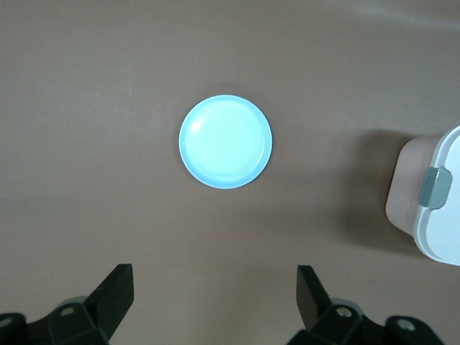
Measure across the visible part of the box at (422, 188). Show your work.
Physical size ≈ 21.4 cm
Edge pixels: (422, 137), (422, 251)
Apparent size = 251 - 137 = 114 px
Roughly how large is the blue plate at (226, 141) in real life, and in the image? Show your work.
Physical size ≈ 18.9 cm
Edge pixels: (225, 95), (225, 189)
Apparent size = 189 - 95 = 94 px
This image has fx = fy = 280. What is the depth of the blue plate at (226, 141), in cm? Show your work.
Distance = focal length · physical size / apparent size = 280 · 18.9 / 94 = 56.3 cm
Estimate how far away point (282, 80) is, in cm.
56.5
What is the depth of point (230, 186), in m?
0.572
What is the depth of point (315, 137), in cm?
58.2
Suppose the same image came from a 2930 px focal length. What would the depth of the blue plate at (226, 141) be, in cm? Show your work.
Distance = focal length · physical size / apparent size = 2930 · 18.9 / 94 = 589.1 cm
